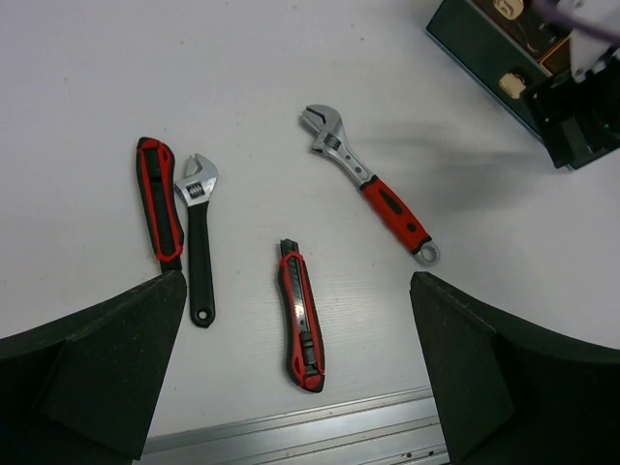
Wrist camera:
<question>What's the depth to the red-handled adjustable wrench @ (373,184)?</question>
<answer>about 0.461 meters</answer>
<question>Work out how far the aluminium rail @ (310,431) is from the camera's viewpoint.</question>
<answer>about 0.373 meters</answer>
<question>Is the spot at (36,356) nearer to the point the photo was taken from than the spot at (430,35)?</question>
<answer>yes</answer>
<question>what depth is the black adjustable wrench @ (199,237) at</question>
<answer>about 0.395 meters</answer>
<question>Can you tell me which is farther away, the spot at (412,400) or the spot at (136,364)?</question>
<answer>the spot at (412,400)</answer>
